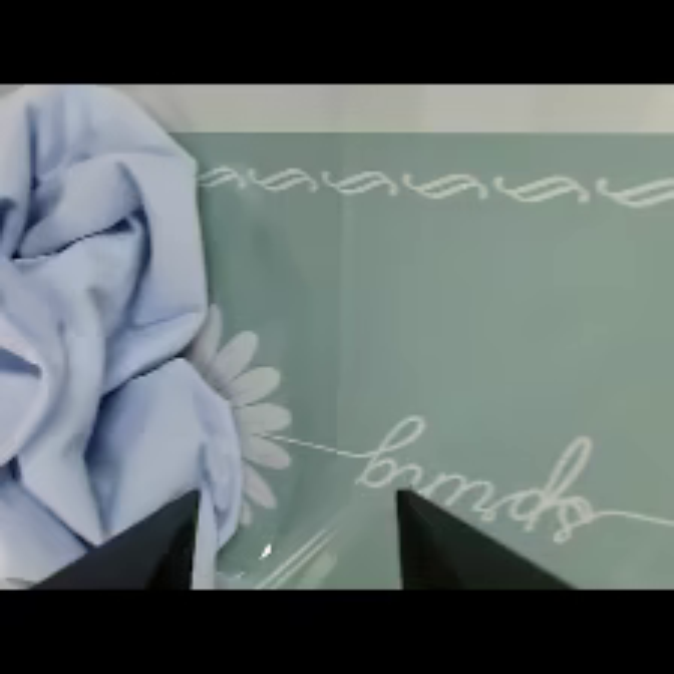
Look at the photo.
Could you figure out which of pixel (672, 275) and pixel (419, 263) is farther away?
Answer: pixel (419, 263)
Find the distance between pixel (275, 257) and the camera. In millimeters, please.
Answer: 295 mm
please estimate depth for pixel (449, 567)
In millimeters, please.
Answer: 152 mm
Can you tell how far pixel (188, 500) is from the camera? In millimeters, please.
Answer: 184 mm
